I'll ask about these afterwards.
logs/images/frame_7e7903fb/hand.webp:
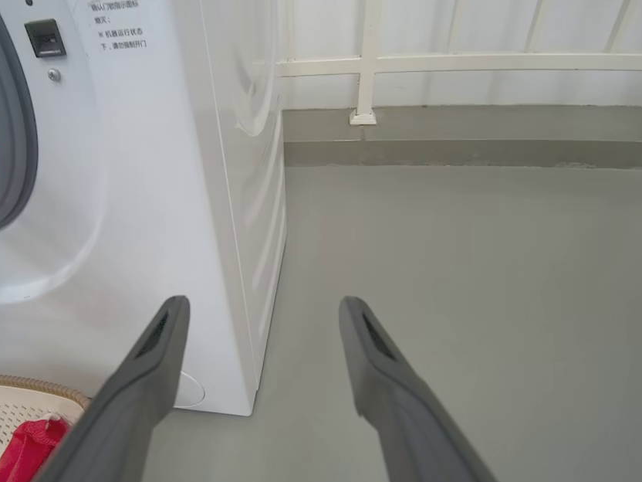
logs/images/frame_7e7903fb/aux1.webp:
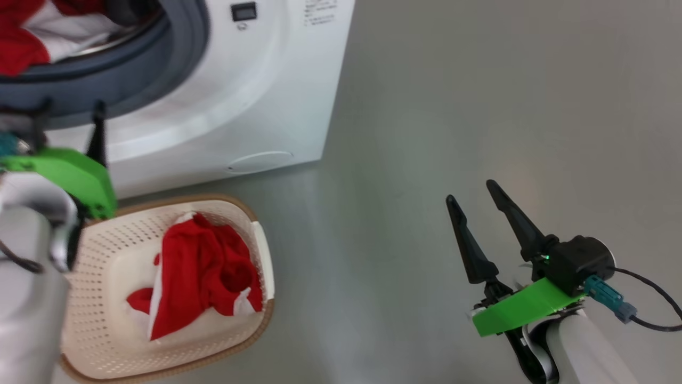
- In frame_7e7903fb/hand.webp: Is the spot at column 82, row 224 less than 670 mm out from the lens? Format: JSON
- {"answer": true}
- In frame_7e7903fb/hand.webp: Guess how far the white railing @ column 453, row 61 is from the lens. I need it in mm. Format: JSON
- {"answer_mm": 943}
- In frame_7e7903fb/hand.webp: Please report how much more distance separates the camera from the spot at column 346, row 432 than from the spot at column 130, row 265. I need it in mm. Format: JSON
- {"answer_mm": 165}
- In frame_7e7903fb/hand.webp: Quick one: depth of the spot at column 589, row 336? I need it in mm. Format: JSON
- {"answer_mm": 583}
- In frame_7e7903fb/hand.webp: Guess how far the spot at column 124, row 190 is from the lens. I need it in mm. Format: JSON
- {"answer_mm": 250}
